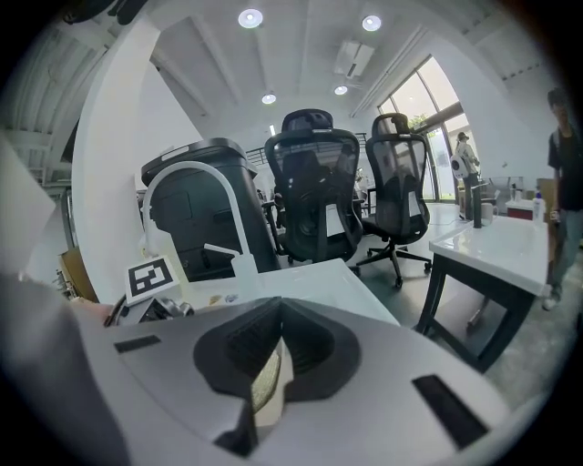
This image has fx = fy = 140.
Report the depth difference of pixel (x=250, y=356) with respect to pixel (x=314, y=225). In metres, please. -0.675 meters
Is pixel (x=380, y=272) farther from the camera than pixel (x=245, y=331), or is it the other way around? pixel (x=380, y=272)
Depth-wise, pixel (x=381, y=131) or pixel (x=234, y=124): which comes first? pixel (x=381, y=131)
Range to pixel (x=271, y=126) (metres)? 4.419 meters
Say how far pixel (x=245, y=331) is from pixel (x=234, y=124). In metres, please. 6.094 meters
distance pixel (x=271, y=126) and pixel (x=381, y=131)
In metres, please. 5.145 meters
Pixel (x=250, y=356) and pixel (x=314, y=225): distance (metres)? 0.708 meters
